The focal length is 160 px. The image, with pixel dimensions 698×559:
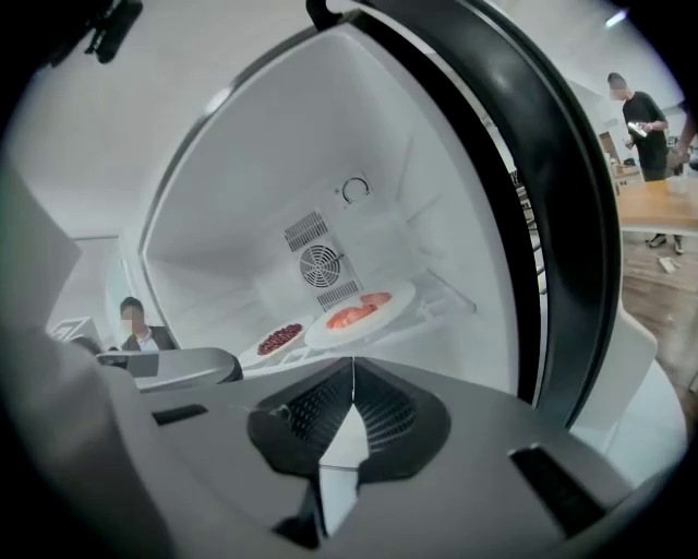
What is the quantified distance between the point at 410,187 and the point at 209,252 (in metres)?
0.346

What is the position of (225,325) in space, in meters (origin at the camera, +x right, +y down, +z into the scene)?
(-0.226, 0.086, 0.245)

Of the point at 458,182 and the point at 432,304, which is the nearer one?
the point at 458,182

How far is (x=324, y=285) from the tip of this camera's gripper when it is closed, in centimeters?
21.6

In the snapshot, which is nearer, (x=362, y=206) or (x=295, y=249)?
(x=362, y=206)

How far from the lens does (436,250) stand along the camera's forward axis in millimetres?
155

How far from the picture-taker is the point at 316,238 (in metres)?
0.297

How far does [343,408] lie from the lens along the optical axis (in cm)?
9.4

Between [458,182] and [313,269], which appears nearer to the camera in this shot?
[458,182]

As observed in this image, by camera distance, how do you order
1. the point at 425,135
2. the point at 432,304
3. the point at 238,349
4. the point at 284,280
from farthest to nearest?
the point at 284,280, the point at 238,349, the point at 432,304, the point at 425,135

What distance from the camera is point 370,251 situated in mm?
282

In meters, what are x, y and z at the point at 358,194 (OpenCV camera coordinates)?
(0.010, -0.139, 0.261)

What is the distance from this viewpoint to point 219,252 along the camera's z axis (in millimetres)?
280

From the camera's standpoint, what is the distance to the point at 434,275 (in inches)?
8.29

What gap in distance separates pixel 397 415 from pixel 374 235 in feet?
0.824

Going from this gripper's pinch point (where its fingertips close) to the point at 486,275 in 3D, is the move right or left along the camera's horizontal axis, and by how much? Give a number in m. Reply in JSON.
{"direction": "right", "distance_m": 0.088}

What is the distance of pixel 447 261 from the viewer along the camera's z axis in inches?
5.40

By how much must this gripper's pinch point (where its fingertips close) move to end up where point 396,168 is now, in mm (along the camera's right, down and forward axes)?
(51, -161, 37)

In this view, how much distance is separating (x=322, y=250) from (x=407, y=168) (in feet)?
0.692

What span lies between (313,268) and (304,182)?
0.152 meters

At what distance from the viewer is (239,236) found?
286 millimetres

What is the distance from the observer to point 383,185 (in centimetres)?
23.7

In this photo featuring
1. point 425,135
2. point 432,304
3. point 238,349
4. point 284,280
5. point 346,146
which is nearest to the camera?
point 425,135

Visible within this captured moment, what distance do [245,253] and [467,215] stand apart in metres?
0.396

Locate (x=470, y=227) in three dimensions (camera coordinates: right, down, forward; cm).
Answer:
(6.6, -2.8, 7.9)

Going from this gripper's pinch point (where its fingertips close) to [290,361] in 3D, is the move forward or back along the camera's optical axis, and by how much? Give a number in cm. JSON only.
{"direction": "forward", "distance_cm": 6.5}

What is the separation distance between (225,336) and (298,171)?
0.966 feet
